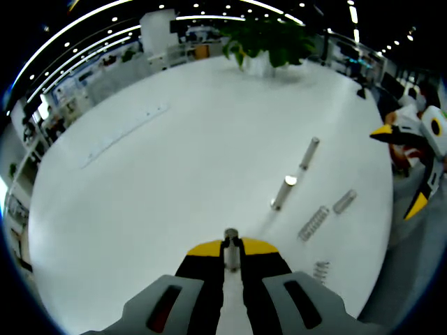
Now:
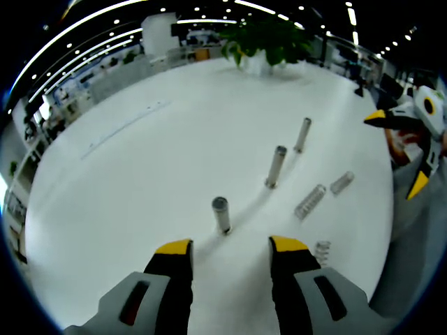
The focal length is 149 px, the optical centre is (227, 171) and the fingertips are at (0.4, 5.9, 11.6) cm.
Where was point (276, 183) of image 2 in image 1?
[282, 206]
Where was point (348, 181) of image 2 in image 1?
[351, 200]
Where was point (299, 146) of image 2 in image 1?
[305, 164]
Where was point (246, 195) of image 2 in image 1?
[253, 217]
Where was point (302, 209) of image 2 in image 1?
[306, 231]
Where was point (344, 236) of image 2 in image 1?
[343, 255]
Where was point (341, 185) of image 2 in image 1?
[343, 204]
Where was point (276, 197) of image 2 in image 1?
[281, 219]
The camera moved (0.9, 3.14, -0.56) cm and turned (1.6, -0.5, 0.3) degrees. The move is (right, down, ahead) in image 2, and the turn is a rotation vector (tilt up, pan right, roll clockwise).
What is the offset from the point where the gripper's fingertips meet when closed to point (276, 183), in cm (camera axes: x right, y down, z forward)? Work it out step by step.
Match in image 1: (282, 206)
Lens distortion: too large to triangulate
Depth by eye: about 18.1 cm
Right of the camera: about 6.2 cm
Down from the camera: about 1.6 cm
Offset = (right, down, depth) - fingertips = (6.2, 1.6, 18.1) - (0.4, 5.9, 11.6) = (5.8, -4.3, 6.5) cm
If I closed now, would that point be between the fingertips? no
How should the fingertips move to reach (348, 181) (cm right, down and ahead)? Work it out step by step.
Match in image 1: (351, 200)
Lens distortion: too large to triangulate
Depth by eye: about 16.6 cm
Right of the camera: about 17.9 cm
Down from the camera: about 1.6 cm
Offset = (right, down, depth) - fingertips = (17.9, 1.6, 16.6) - (0.4, 5.9, 11.6) = (17.5, -4.3, 5.0) cm
If I closed now, would that point be between the fingertips? no
